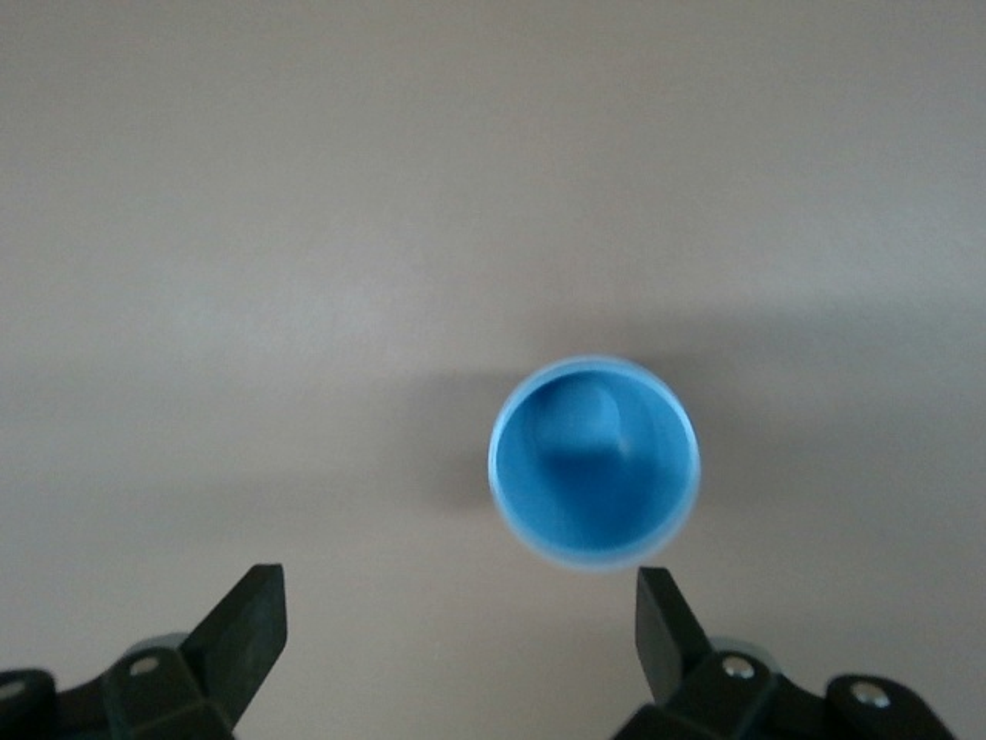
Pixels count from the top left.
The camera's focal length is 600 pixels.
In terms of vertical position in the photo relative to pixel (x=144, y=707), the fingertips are further up.
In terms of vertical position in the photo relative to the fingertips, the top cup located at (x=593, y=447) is further up.
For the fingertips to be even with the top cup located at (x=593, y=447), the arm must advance 16.5 centimeters.
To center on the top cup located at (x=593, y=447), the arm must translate right.
